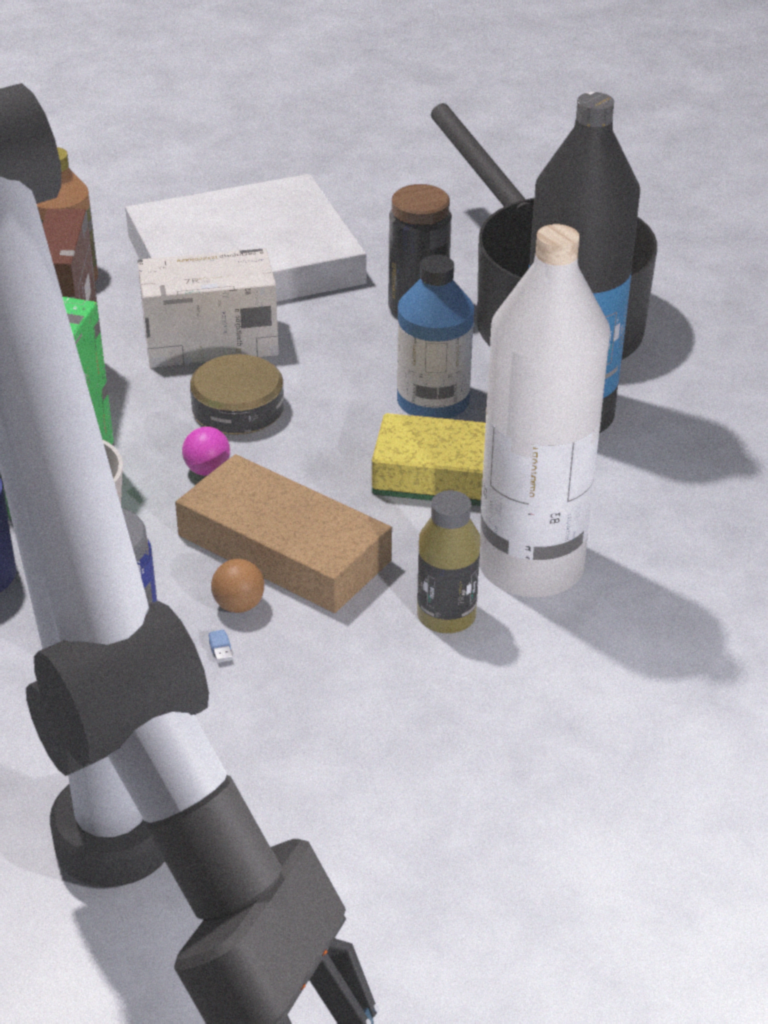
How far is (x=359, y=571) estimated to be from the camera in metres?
1.395

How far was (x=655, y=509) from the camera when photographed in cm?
149.1

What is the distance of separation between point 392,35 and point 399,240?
2.164ft

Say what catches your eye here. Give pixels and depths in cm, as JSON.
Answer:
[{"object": "plug", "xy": [220, 645], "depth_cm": 134.7}, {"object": "bottle", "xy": [435, 343], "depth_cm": 153.1}]

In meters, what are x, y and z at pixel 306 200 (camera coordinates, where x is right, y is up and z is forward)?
(-0.081, 0.326, 1.817)

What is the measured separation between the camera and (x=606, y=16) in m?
2.258

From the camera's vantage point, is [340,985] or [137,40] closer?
[340,985]

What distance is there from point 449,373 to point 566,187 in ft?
0.710

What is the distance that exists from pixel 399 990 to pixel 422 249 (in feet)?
2.526

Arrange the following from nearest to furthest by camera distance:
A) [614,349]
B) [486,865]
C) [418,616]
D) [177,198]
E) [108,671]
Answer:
1. [108,671]
2. [486,865]
3. [418,616]
4. [614,349]
5. [177,198]

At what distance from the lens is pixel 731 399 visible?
1.614 m

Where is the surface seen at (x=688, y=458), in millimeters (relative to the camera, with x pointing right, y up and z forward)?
(271, 48, 1546)

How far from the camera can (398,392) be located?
5.236ft

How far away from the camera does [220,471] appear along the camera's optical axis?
1465 millimetres

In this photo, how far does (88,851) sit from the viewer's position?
1159mm

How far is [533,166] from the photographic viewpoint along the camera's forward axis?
6.402ft

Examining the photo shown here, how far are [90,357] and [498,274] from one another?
40.5 cm

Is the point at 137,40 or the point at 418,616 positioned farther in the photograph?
the point at 137,40
